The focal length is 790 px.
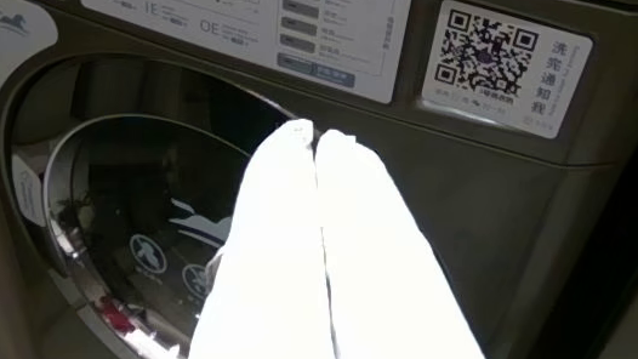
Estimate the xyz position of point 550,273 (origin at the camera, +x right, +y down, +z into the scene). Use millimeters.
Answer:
(191, 78, 689)

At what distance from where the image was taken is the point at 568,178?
61.5cm

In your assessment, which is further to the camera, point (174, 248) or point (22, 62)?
point (174, 248)

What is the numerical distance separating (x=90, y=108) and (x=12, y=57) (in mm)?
92

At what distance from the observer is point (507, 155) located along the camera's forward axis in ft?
2.026

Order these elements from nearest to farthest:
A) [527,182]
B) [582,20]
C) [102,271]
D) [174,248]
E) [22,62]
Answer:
[582,20] < [527,182] < [22,62] < [174,248] < [102,271]

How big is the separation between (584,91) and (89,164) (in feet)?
1.697

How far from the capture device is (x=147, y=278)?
93.5cm

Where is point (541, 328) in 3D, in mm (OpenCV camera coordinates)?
(203, 137, 759)

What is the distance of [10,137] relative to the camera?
2.877 feet

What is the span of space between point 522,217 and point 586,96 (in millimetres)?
124

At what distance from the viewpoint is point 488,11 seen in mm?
547

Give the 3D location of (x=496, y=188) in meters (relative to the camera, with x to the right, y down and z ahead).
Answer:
(0.136, 0.007, 0.641)

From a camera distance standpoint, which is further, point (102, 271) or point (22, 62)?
point (102, 271)

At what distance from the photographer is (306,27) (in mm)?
603

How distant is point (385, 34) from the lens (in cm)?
58.2

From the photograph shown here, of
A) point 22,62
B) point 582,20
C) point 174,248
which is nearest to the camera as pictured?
point 582,20

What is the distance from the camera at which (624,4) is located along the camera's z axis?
51.6 centimetres

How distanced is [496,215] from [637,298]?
0.139 meters

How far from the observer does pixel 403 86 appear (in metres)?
0.610

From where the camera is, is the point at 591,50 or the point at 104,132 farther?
the point at 104,132

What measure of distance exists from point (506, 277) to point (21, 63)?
1.643 ft

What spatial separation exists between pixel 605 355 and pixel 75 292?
0.631 meters
